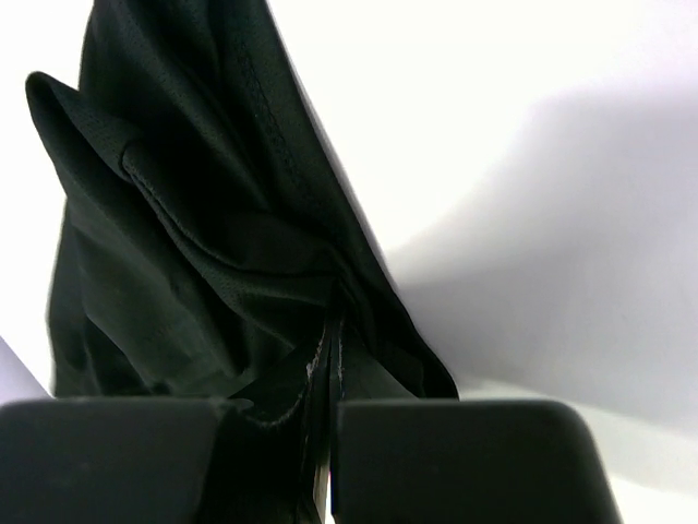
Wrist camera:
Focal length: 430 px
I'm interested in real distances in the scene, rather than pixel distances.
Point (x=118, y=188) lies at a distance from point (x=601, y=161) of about 18 centimetres.
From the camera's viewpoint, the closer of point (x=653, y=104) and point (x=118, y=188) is point (x=653, y=104).
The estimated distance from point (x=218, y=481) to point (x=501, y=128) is 7 centimetres.
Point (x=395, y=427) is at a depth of 3 centimetres.
